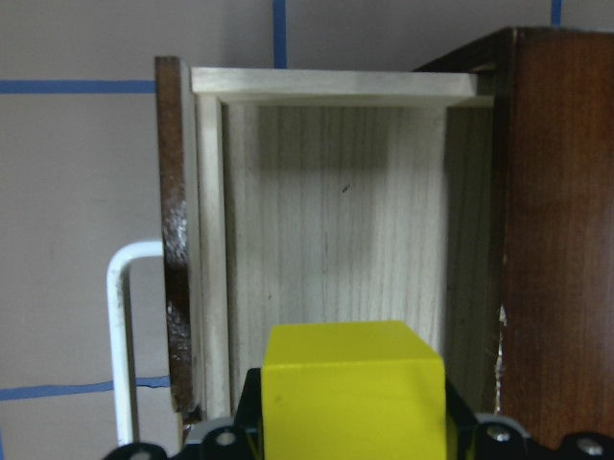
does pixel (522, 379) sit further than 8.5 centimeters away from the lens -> Yep
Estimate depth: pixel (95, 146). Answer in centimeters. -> 34.3 centimeters or so.
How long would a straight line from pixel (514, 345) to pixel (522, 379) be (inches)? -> ~0.7 inches
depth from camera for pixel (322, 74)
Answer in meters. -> Roughly 0.201 meters.
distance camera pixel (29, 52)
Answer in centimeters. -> 32.5 centimeters, roughly.
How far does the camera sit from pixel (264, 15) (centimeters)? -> It's about 34.8 centimeters away.
